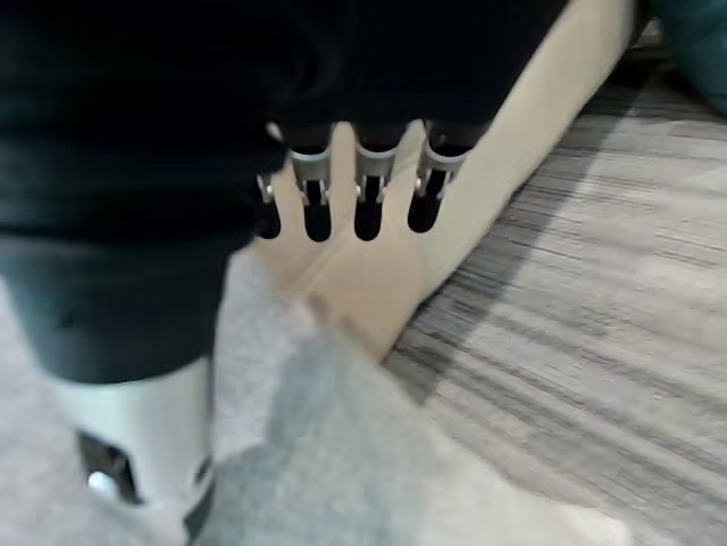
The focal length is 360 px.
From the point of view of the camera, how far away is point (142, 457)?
84mm

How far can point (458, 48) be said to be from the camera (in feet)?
0.200

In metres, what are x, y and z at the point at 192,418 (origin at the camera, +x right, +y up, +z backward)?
(-0.038, -0.032, -0.090)

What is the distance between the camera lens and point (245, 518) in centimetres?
15.4

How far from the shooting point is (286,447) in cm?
17.4

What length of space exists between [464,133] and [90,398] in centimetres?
11.2

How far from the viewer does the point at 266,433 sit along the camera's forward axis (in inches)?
6.88

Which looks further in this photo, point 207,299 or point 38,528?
point 38,528

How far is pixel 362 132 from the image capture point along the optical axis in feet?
0.401

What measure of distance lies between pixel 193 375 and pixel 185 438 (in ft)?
0.054

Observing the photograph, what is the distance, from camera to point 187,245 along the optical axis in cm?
6.2

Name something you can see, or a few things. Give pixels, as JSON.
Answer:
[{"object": "teal cushion", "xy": [699, 47]}]

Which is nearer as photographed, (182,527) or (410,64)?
(410,64)

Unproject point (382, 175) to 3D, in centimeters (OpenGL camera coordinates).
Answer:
(1.5, 4.8, -14.9)

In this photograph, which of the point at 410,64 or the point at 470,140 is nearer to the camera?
the point at 410,64

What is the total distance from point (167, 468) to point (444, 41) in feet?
0.353

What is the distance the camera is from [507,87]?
0.071 metres
